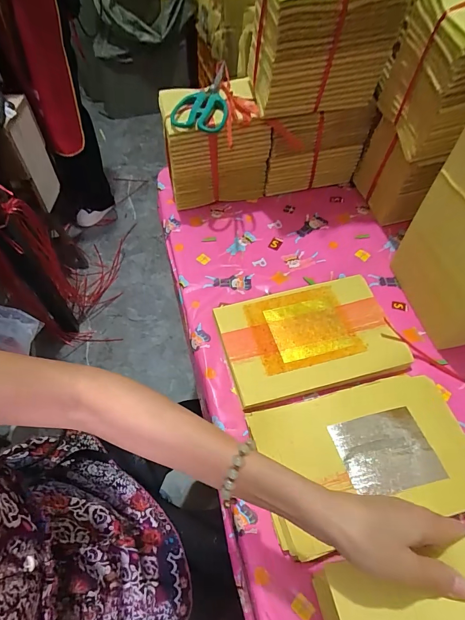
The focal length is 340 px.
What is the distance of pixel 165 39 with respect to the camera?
2065 mm

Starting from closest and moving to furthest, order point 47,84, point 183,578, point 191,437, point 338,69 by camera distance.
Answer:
point 191,437 → point 183,578 → point 338,69 → point 47,84

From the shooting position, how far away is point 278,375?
0.453 m

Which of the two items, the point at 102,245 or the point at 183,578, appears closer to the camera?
the point at 183,578

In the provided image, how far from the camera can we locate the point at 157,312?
145.6 cm

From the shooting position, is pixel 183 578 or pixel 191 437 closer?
pixel 191 437

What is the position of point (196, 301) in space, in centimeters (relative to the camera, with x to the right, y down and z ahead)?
(-6.1, -0.4, 53.9)

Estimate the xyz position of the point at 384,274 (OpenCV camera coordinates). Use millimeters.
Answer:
(230, -41, 582)

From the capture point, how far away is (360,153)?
66.2 cm

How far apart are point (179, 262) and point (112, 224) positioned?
1.310 meters

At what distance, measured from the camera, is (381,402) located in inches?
17.07

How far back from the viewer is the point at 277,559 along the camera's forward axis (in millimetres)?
334

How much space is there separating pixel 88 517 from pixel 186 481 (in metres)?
0.572

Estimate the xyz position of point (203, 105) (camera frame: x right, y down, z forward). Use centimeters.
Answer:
(-5.2, -29.1, 57.9)

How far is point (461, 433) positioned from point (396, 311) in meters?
0.188

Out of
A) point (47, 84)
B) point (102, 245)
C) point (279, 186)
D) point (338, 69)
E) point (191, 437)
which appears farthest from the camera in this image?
point (102, 245)

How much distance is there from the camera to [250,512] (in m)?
0.360

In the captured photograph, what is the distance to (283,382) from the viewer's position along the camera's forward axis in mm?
446

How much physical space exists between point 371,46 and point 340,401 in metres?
0.455

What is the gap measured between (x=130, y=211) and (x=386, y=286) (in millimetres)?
1539

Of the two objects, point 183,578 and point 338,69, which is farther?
point 338,69

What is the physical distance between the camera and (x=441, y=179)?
481 mm

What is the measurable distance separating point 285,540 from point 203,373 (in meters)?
0.232
